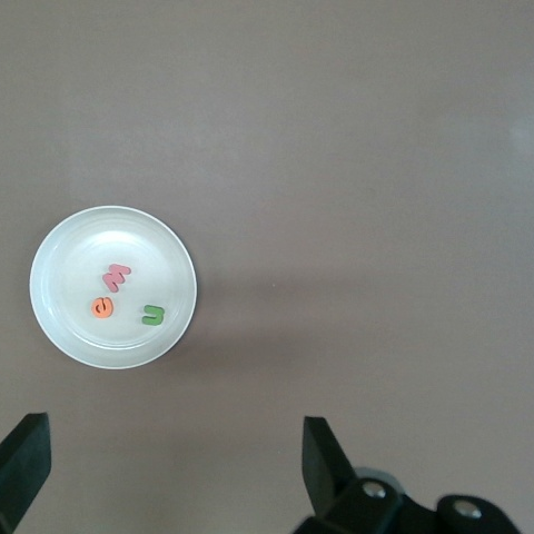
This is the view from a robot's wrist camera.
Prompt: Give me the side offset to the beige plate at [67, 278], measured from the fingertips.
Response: left: 0.160m

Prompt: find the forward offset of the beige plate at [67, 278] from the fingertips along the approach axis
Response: around 0.370m

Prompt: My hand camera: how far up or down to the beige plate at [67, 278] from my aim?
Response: up: 0.005m

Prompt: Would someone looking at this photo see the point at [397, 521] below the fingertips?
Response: yes

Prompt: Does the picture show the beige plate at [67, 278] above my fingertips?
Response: yes

